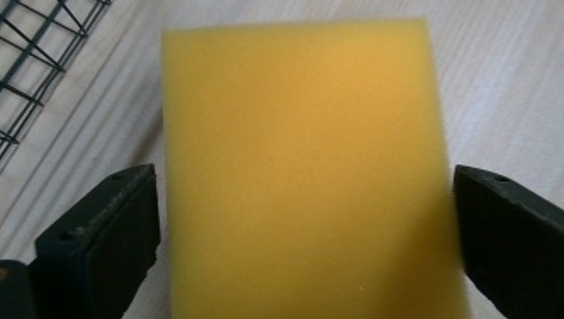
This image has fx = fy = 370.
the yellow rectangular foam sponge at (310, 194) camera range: 0.076 m.
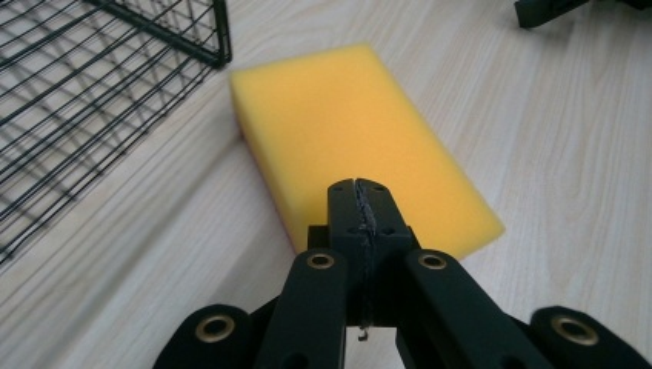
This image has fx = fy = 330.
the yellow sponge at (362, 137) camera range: 0.134 m.
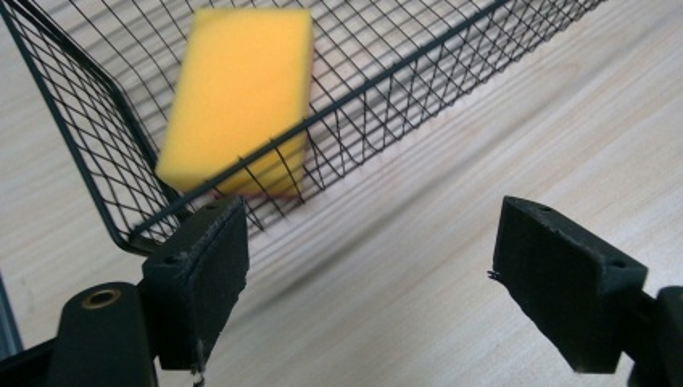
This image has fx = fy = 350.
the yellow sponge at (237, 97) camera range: 0.182 m.
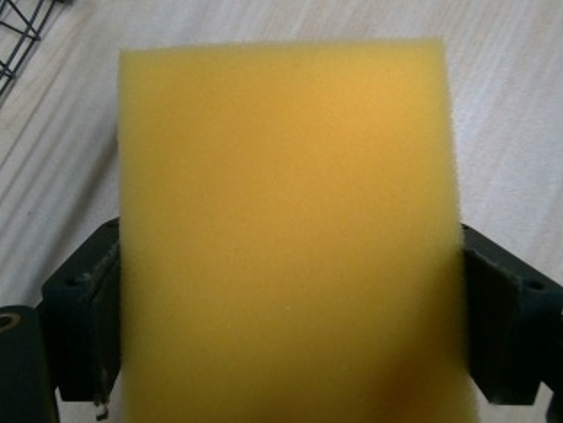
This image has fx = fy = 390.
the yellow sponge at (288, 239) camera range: 0.075 m.
